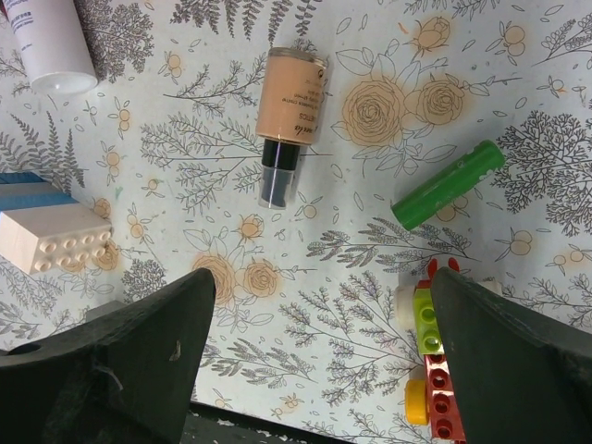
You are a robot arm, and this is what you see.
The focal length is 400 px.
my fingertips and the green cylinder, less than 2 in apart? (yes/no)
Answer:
No
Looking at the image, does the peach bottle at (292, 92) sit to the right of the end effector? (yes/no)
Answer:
No
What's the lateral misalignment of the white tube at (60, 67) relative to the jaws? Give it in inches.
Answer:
My estimate is 7.3 in to the left.
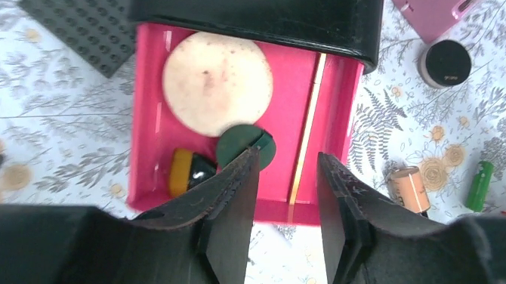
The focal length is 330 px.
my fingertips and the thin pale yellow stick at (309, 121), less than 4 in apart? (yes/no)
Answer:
No
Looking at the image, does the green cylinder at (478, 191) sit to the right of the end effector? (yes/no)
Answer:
Yes
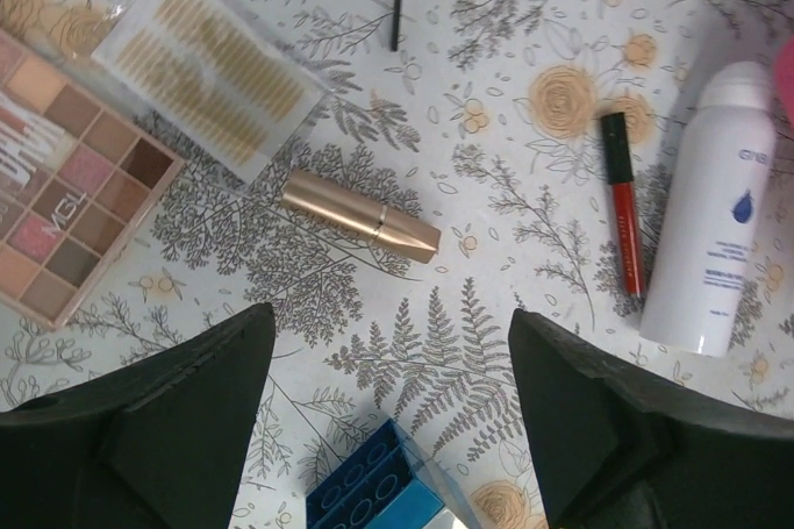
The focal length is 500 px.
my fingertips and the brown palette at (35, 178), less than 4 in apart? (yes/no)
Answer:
No
